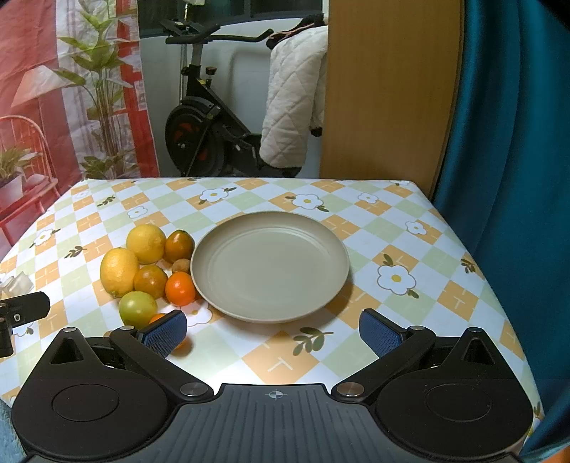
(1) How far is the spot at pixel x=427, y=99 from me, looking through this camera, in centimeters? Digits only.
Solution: 44.1
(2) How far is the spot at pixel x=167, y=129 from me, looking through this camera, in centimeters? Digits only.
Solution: 132.7
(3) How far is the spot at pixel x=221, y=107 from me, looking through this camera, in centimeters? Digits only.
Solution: 111.0
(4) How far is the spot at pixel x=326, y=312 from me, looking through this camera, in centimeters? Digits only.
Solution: 29.4
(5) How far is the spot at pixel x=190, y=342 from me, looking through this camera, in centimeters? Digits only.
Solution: 26.3
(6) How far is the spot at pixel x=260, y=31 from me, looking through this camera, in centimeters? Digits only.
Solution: 100.3
